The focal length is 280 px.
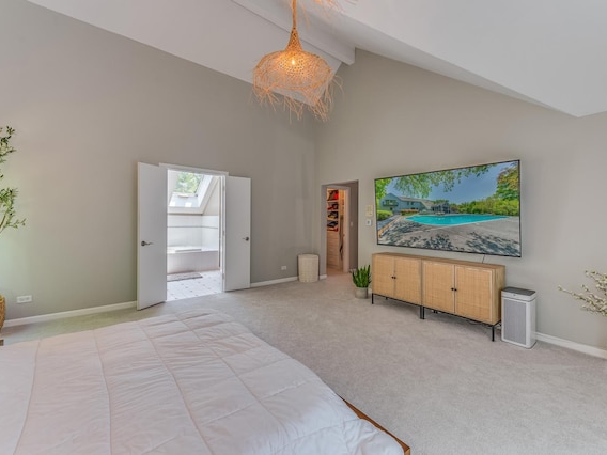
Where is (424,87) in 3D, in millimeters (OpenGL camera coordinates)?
(1764, 2038, -4074)

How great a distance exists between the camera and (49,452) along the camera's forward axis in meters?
0.87

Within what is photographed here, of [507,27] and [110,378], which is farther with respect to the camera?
[507,27]

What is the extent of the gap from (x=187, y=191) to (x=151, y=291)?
377 centimetres

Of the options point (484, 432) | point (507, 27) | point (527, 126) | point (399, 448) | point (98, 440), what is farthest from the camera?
point (527, 126)

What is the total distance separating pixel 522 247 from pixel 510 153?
1.10 meters

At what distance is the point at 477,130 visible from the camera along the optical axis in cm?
355

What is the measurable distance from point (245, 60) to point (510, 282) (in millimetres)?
5095

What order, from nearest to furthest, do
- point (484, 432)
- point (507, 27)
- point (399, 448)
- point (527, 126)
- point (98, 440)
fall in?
point (98, 440) < point (399, 448) < point (484, 432) < point (507, 27) < point (527, 126)

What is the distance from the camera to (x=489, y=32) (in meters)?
2.15

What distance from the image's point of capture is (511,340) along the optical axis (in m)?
2.95

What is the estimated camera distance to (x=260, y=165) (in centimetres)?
552

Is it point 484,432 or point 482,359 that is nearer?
point 484,432

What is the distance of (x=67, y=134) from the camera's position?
381cm

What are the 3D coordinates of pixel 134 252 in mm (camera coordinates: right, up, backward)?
(-2511, -371, -4320)

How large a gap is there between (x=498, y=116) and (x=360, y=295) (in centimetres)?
312

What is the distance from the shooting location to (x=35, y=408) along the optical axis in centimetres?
108

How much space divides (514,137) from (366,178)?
7.52 ft

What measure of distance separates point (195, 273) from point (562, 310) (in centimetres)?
644

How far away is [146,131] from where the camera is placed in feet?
14.3

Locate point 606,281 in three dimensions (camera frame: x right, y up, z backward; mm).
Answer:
(2746, -487, -2494)

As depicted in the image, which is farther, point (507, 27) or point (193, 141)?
point (193, 141)

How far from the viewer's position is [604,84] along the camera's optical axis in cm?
229
